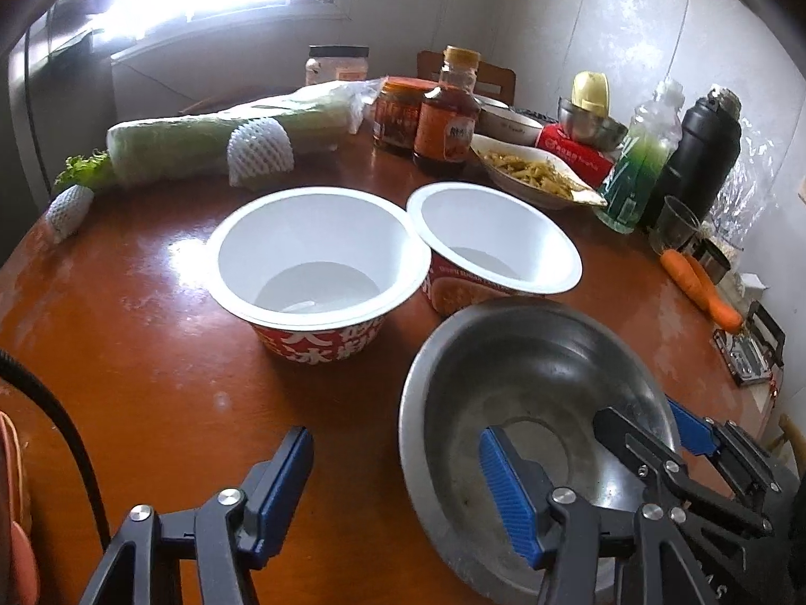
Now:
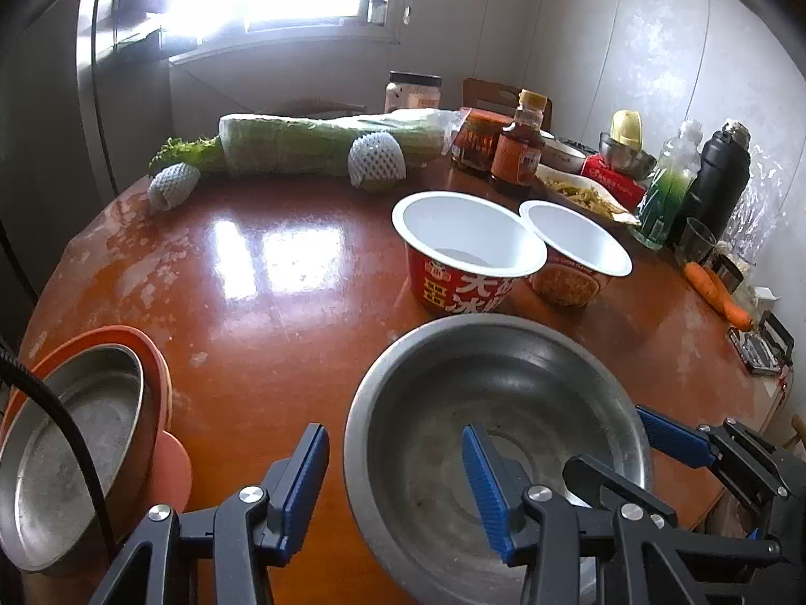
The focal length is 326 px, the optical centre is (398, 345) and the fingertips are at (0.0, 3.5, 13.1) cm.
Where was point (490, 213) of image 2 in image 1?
[366, 210]
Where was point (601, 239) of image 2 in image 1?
[539, 229]
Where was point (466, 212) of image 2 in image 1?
[336, 211]
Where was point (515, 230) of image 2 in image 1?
[395, 232]
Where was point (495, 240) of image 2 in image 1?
[373, 247]
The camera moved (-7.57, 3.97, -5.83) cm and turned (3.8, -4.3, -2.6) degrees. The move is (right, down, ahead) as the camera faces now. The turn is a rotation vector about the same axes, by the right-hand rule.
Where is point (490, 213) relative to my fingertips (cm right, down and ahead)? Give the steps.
Match in image 1: (366, 210)
Lens distortion: too large to triangulate
Depth by eye: about 23.7 cm
Right of the camera: about 7.3 cm
Down from the camera: about -10.5 cm
From the fingertips = (right, down, depth) - fingertips = (7.3, -10.5, 23.7) - (0.0, 3.5, 13.1) = (7.3, -14.0, 10.6) cm
Would closing now pinch that exact spot? no
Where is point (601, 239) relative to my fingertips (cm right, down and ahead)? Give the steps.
Match in image 1: (539, 229)
Lens distortion: too large to triangulate
Depth by eye: about 25.2 cm
Right of the camera: about 19.1 cm
Down from the camera: about -10.1 cm
From the fingertips = (right, down, depth) - fingertips = (19.1, -10.1, 25.2) - (0.0, 3.5, 13.1) = (19.1, -13.6, 12.1) cm
Would closing now pinch that exact spot? no
